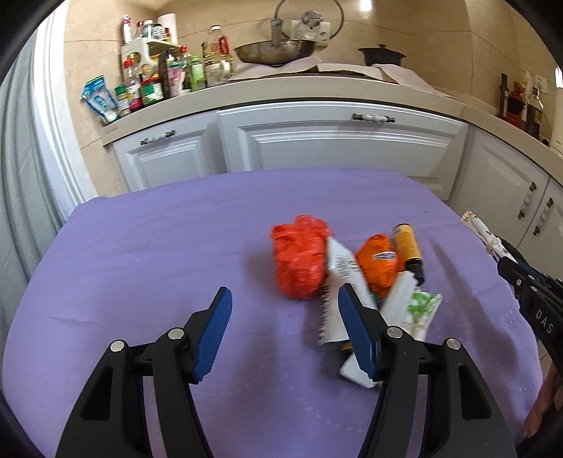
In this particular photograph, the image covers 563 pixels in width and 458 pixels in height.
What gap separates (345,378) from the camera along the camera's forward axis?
0.121 m

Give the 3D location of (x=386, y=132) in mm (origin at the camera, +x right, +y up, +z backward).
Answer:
(274, 280, -486)

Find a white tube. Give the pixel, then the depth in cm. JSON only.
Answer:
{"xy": [343, 271], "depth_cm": 15.8}

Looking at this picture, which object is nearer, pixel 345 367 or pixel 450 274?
pixel 345 367

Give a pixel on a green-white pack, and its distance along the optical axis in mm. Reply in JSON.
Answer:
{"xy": [422, 310], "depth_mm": 130}

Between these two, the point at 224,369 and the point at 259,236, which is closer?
the point at 224,369

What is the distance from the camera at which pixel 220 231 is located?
0.823 ft

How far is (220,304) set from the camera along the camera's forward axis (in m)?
0.099

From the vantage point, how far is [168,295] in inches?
7.21

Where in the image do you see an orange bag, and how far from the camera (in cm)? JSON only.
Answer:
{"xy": [378, 264], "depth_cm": 15.9}

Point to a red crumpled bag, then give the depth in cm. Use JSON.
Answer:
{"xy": [299, 260], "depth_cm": 16.0}

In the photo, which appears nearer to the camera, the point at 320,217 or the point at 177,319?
the point at 177,319

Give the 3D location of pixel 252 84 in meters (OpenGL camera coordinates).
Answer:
(-0.078, 0.370, -0.424)

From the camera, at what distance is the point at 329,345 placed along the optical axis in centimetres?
14.3

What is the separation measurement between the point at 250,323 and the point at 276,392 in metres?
0.060

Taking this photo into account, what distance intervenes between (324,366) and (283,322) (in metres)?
0.048

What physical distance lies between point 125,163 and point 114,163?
0.174 ft

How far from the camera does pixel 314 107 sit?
0.445m

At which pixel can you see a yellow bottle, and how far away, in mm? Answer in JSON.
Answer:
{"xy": [408, 246], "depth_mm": 186}

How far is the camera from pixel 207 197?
1.028 feet

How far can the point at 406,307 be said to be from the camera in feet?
0.432
